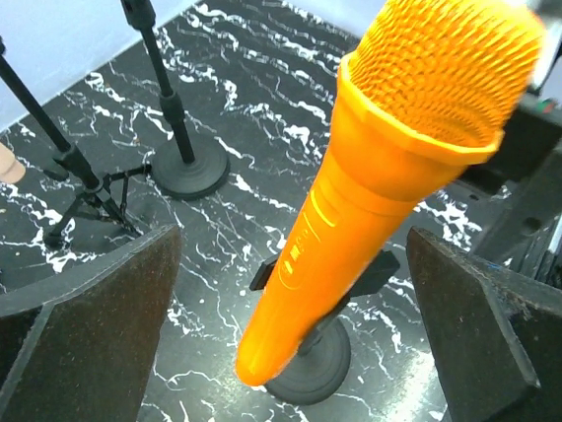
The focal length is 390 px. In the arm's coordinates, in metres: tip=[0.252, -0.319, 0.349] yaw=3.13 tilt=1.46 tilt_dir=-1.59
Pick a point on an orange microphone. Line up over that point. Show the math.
Orange microphone: pixel (434, 81)
Where the gripper would land: (291, 253)
Offset right in the image ≈ 0.030 m
Offset up in the image ≈ 0.006 m
Image right, in the arm's axes = (cos(yaw), sin(yaw)) = (cos(3.13), sin(3.13)) = (-1.000, 0.012)
Image up, in the arm's axes = (-sin(yaw), cos(yaw)) = (-0.012, -1.000)
Move = offset right × image right + offset up × image up = 0.030 × (-1.000, 0.012) + 0.006 × (-0.012, -1.000) = (-0.030, -0.006) m
Goal = tip + move = (0.252, -0.319) + (-0.030, -0.006) = (0.222, -0.325) m
Distance to move = √((-0.030)² + (-0.006)²) = 0.031 m
Lined up before moving (within 0.02 m)? 0.031 ≥ 0.02, so no
